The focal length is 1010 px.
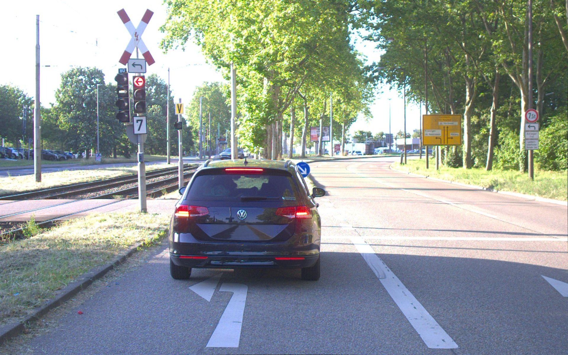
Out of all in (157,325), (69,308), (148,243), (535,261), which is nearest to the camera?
(157,325)

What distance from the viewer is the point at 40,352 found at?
790cm

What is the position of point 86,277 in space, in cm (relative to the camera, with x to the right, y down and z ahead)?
(-227, 120, 1174)

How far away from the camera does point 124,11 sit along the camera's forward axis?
2170 centimetres

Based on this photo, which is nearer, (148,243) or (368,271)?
(368,271)

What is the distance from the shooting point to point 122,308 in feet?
33.0

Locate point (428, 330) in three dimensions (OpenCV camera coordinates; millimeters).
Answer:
(1301, 1376, 9003)

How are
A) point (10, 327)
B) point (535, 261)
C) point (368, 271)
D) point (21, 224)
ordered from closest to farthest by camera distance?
1. point (10, 327)
2. point (368, 271)
3. point (535, 261)
4. point (21, 224)

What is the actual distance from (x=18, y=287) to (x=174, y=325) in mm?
2412

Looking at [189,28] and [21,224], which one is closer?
[21,224]

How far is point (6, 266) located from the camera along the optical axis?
41.8 feet

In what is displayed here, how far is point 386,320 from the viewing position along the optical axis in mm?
9428

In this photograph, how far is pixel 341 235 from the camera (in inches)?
739

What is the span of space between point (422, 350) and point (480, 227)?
13.8m

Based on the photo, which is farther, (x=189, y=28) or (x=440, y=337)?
(x=189, y=28)

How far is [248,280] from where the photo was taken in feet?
38.8

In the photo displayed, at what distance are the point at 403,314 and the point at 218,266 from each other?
237 cm

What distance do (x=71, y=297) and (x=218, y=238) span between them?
1896 mm

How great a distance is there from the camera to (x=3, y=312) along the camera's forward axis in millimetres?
8951

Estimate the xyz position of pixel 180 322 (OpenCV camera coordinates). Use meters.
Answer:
(-0.95, 1.37, 9.47)

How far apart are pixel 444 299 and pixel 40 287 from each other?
431 cm

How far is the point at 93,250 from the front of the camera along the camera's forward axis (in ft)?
47.1

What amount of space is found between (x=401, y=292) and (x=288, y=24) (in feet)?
98.6
